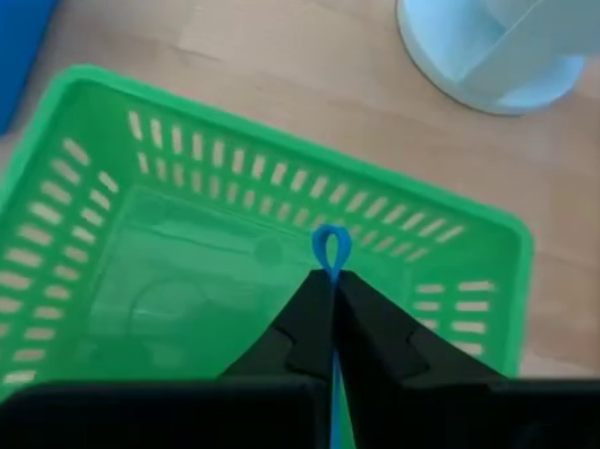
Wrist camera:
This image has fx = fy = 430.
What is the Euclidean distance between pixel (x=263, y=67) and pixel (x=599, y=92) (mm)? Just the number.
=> 183
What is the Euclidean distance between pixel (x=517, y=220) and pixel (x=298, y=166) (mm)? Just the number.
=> 72
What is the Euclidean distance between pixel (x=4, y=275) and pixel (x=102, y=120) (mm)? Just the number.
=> 53
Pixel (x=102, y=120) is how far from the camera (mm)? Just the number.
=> 134
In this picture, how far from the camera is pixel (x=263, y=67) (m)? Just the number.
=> 0.197
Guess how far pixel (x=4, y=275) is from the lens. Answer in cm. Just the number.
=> 11.6
